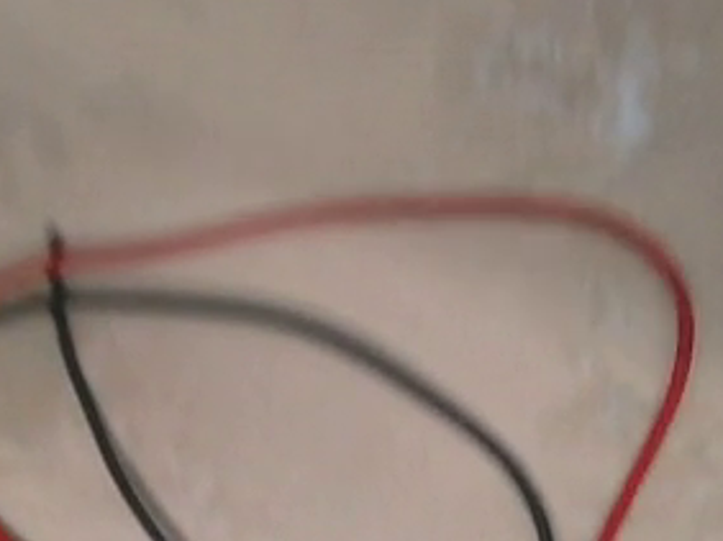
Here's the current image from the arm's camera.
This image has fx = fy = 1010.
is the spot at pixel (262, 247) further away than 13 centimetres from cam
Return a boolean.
true
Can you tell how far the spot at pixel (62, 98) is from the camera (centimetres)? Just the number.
26.0
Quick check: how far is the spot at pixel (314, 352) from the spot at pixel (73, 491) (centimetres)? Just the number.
7.1
